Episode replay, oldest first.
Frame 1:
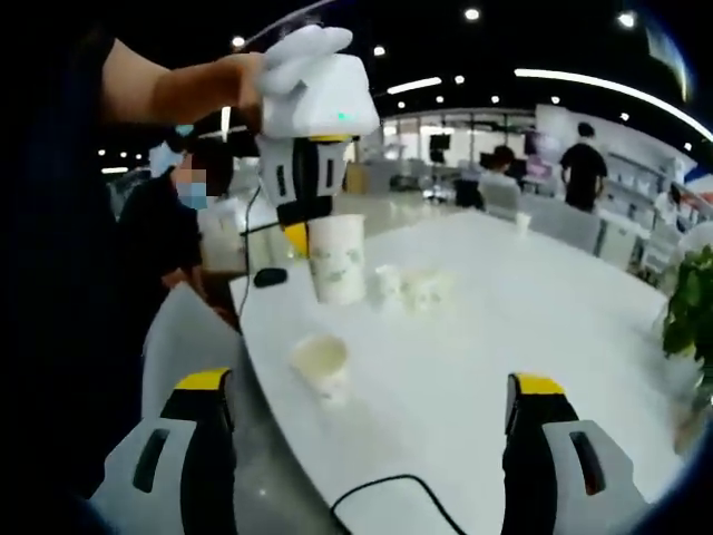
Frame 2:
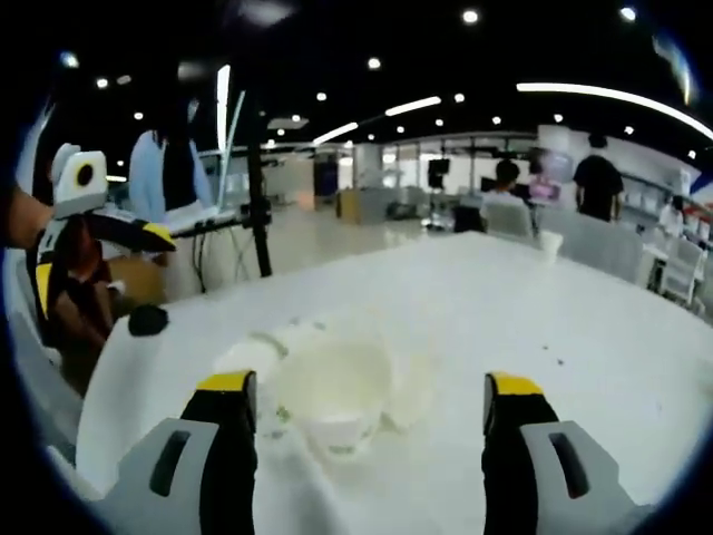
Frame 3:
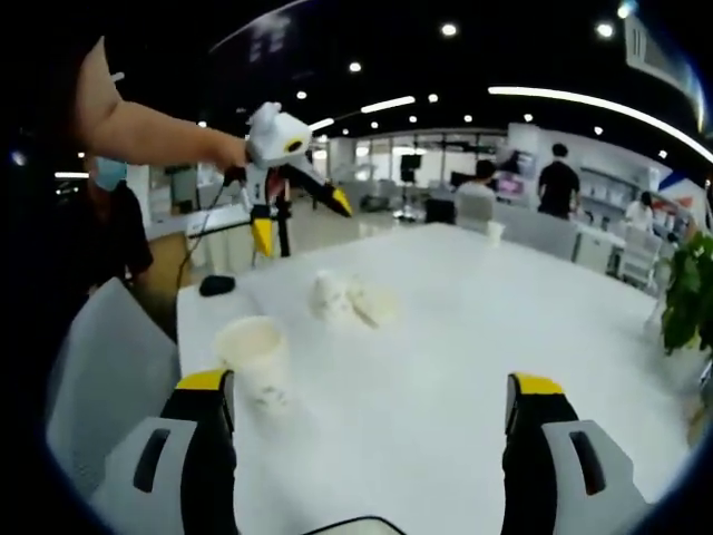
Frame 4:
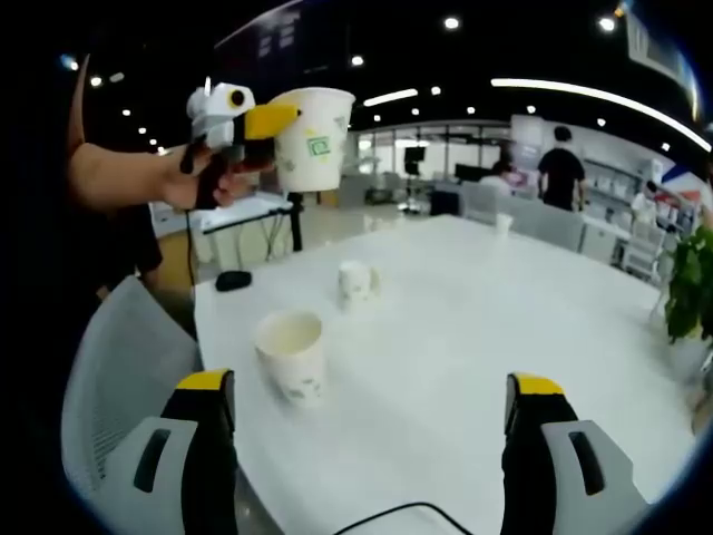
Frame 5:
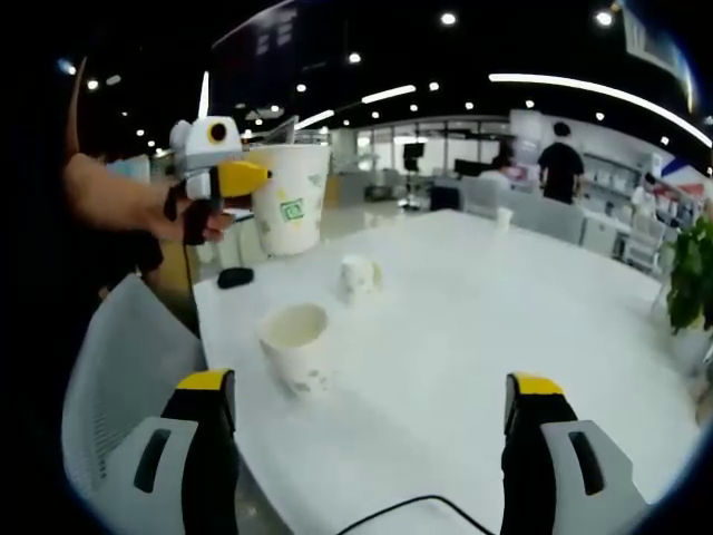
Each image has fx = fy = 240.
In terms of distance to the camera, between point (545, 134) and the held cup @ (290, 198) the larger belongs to point (545, 134).
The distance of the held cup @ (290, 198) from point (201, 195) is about 0.092 metres.
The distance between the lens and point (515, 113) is 3.753 metres.
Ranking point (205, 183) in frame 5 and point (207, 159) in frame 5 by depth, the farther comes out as point (207, 159) in frame 5.
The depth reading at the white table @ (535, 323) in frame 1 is 0.384 metres.
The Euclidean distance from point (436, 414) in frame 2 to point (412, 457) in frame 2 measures 0.059 metres.
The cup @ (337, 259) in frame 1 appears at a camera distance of 0.297 metres.
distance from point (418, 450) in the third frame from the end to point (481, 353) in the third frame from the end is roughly 0.217 metres
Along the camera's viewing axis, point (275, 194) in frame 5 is 0.166 metres out.
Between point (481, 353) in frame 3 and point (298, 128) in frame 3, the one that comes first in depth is point (298, 128) in frame 3.
